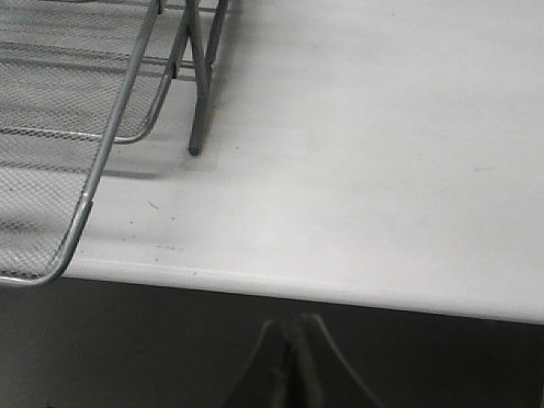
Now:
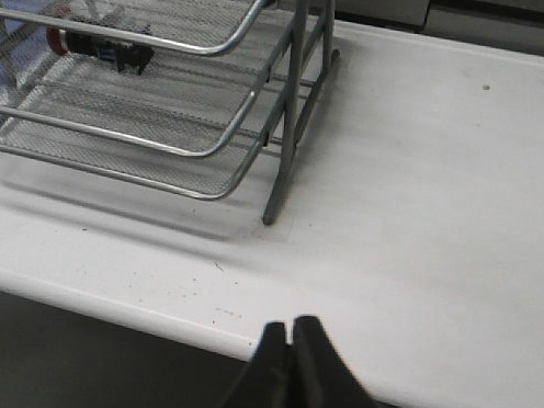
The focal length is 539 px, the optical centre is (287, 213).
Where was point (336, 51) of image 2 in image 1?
out of view
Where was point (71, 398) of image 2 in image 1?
[54, 336]
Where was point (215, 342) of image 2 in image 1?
[162, 278]
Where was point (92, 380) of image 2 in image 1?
[70, 316]
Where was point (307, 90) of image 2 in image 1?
[214, 2]
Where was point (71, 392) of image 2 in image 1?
[53, 330]
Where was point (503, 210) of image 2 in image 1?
[422, 101]
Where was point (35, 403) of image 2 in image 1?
[20, 347]
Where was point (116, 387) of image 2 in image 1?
[96, 318]
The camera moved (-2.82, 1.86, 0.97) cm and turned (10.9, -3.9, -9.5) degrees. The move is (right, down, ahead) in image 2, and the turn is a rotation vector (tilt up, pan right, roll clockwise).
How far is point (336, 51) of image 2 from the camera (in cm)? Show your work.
In image 1: out of view, so can't triangulate
Depth by eye ≈ 62.7 cm
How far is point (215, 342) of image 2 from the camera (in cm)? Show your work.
In image 1: (162, 278)
Lens distortion: small
With the camera's turn undone = (162, 278) rotated by (-10.9, 3.9, 9.5) degrees = (178, 364)
Disparity in x = 178 − 215 = -37 px
Pixels from centre = 178 − 287 = -109 px
Depth = (focal length × move right − pixels from centre × move ahead) ÷ disparity = (539 × (-2.82) − (-109) × 0.97) ÷ (-37) = (-1519.98 − (-105.73)) ÷ (-37) = -1414.25 ÷ (-37) = 38.2 cm
